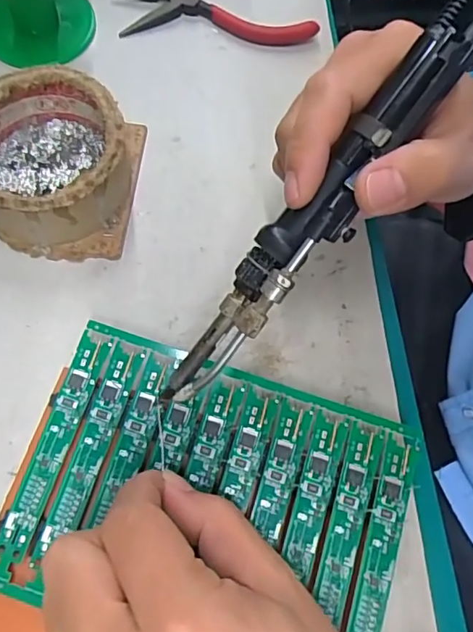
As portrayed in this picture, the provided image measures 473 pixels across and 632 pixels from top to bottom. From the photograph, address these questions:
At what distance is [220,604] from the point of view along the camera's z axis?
152 mm

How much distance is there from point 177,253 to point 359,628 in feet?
0.636

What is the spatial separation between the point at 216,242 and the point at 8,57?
0.580 feet

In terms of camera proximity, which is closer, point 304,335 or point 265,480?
point 265,480

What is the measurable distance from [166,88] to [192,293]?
13.6 centimetres

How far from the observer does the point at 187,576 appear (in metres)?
0.156

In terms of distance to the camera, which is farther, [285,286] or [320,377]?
[320,377]

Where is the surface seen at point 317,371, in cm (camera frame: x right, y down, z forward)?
(4.1, 2.8, 27.2)

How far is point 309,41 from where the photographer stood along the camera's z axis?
1.089ft

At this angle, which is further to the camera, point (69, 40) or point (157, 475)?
point (69, 40)

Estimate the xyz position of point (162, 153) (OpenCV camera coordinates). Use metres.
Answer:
(-0.044, -0.096, 0.304)

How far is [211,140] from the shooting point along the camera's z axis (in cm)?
31.0

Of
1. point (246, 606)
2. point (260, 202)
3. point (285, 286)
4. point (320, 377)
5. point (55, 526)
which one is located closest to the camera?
point (246, 606)

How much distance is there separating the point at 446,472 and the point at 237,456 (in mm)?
267

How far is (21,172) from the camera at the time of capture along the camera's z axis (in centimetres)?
28.6

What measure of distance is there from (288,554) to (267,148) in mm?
216

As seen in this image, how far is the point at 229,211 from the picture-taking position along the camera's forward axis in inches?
11.64

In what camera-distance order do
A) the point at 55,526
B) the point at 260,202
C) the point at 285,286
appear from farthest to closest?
the point at 260,202, the point at 55,526, the point at 285,286

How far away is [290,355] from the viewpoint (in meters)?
0.274

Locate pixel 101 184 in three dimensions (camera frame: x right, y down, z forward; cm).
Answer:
(-6.5, -6.3, 24.8)

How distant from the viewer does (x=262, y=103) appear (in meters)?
0.322

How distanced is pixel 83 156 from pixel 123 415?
149mm

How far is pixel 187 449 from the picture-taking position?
241mm
